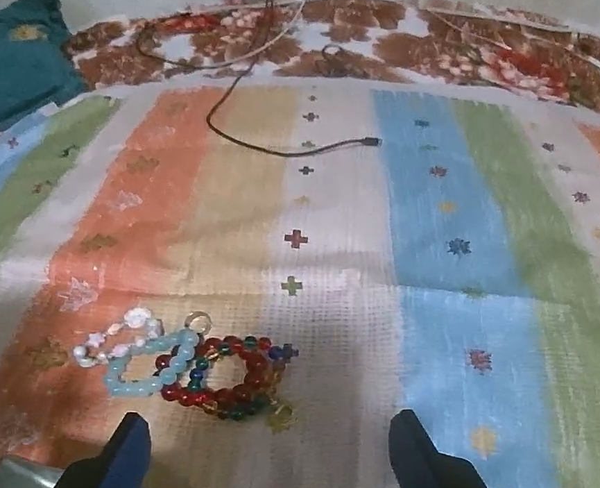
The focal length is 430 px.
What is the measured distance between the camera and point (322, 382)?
0.890 ft

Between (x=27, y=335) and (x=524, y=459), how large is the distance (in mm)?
390

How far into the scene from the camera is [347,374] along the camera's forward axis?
0.902ft

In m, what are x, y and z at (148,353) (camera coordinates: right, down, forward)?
(-0.112, 0.079, 0.293)

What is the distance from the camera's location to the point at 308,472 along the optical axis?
0.226 metres

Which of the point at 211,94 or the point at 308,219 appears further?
the point at 211,94

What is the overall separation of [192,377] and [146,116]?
432mm

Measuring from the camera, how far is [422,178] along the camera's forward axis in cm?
43.6

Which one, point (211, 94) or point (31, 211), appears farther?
point (211, 94)

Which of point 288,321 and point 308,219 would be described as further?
point 308,219

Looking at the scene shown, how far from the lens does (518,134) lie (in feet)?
1.730

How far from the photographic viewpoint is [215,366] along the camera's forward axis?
28.5 cm

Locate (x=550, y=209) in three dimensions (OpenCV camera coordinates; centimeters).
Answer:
(27.0, -4.7, 40.6)

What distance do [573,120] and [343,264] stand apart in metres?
0.528

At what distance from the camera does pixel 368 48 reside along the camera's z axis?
0.708 metres

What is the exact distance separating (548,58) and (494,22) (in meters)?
0.140

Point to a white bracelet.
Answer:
(112, 340)

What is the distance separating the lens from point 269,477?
225 mm
